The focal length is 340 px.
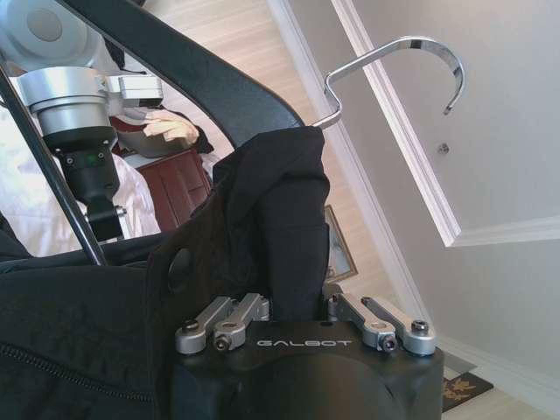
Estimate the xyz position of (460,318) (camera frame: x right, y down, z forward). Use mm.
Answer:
(1657, 950, 3048)

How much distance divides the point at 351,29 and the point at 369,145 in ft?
3.588

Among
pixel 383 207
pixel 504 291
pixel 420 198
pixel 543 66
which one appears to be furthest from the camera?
pixel 383 207

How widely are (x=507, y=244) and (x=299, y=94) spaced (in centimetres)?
271.8

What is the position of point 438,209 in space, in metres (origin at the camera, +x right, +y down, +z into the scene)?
(1.355, -0.023, 2.837)

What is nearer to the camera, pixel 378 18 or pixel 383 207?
pixel 378 18

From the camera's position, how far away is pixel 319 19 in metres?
3.481

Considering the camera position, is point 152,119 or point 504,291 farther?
point 152,119

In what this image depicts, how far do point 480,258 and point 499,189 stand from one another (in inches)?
21.35

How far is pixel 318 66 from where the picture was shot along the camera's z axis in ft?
12.982

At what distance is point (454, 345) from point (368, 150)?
2073 millimetres

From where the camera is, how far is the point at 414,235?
330.1 centimetres

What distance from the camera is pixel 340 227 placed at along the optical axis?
12.456 ft

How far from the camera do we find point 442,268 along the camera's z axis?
3013mm

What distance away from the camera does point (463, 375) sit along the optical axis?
2.700m

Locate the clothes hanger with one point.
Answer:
(202,79)

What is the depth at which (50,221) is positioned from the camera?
75.1 cm

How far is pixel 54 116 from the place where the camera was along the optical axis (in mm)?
308
